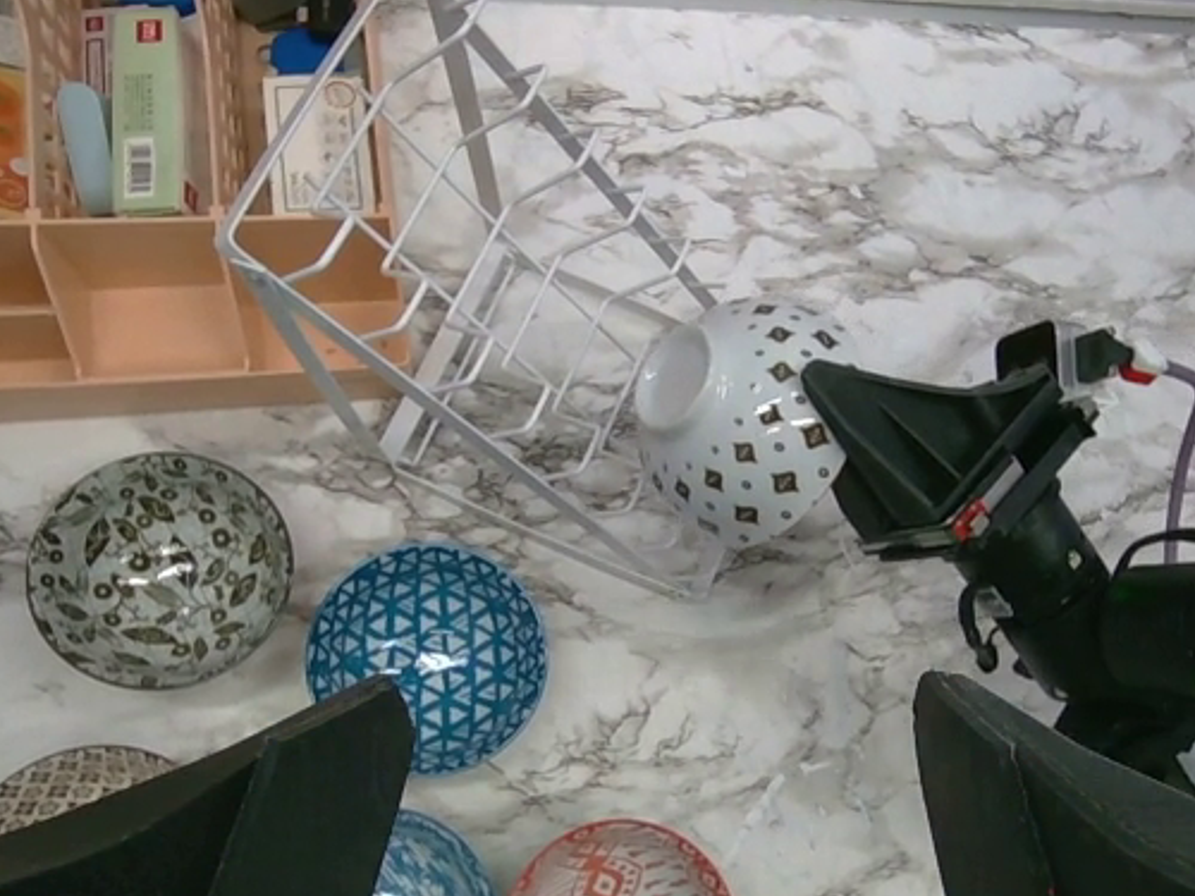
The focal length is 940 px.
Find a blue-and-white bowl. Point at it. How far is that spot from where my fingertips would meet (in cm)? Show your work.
Where the fingertips would meet: pixel (661, 693), depth ≈ 14.9 cm
Blue-and-white bowl: pixel (436, 617), depth ≈ 50.4 cm
Forward = object depth − fingertip depth = 50.4 − 14.9 = 35.5 cm
Right of the fingertips ≈ -13.9 cm
Down from the fingertips ≈ 0.4 cm
Distance = √(forward² + right² + down²) = √(35.5² + (-13.9)² + 0.4²) = 38.1 cm
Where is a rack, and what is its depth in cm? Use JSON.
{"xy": [68, 314], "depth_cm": 46.3}
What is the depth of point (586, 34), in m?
0.632
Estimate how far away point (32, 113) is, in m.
0.449
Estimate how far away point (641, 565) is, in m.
0.520
